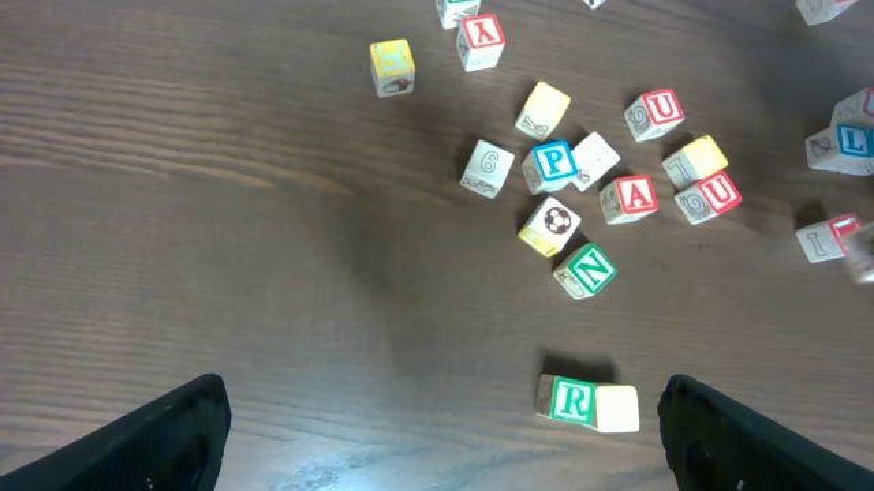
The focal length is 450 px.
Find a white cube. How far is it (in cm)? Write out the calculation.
Location: (489, 162)
Edges: (476, 193), (497, 148)
Size in the image = √((497 - 476)² + (193 - 148)²) = 50 px
Physical size ≈ 3.7 cm
Distance from the camera = focal length · physical size / size in the image = 450 · 3.7 / 50 = 33.3 cm
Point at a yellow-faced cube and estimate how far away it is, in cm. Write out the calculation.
Location: (392, 66)
Edges: (371, 71), (414, 64)
Size in the image = √((414 - 371)² + (71 - 64)²) = 44 px
Physical size ≈ 3.4 cm
Distance from the camera = focal length · physical size / size in the image = 450 · 3.4 / 44 = 34.8 cm
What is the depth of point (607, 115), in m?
0.389
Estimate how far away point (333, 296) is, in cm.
32.5
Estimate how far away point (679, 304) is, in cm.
35.6
